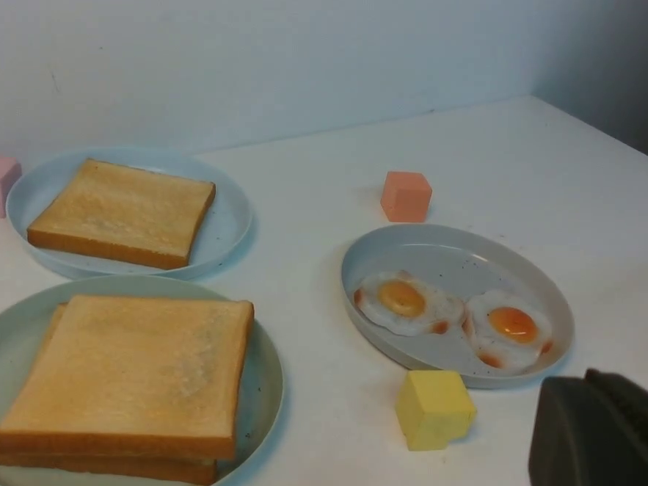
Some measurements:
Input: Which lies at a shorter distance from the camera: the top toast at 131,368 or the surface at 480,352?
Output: the top toast at 131,368
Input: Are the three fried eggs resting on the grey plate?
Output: There are only two fried eggs on it.
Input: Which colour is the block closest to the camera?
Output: Yellow.
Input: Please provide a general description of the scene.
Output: Several plates of food are arranged on a white tabletop against a pale wall. Two plates on the left hold slices of toasted bread, one of them stacked, while a grey plate on the right holds two fried eggs. Small coloured blocks lie nearby, and a dark object, possibly part of the gripper, is visible in the lower right corner.
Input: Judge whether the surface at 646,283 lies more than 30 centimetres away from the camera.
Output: yes
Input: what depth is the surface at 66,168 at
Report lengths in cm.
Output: 57.0 centimetres
